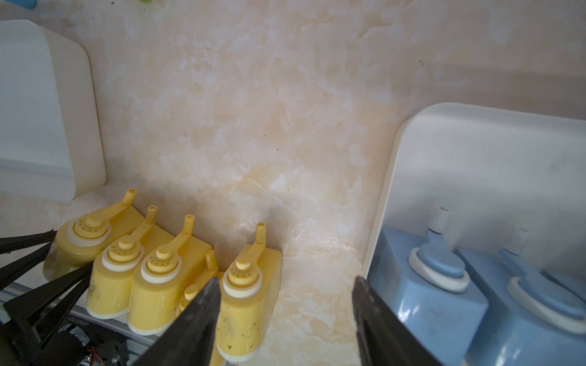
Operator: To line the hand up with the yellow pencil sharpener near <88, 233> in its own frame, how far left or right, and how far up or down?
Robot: left by 20.3cm, down by 5.4cm
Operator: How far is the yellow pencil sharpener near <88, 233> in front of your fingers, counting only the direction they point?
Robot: around 9.8cm
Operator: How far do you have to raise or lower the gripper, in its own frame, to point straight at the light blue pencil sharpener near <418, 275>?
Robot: down by 3.5cm
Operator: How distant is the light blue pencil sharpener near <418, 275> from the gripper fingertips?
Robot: around 10.5cm
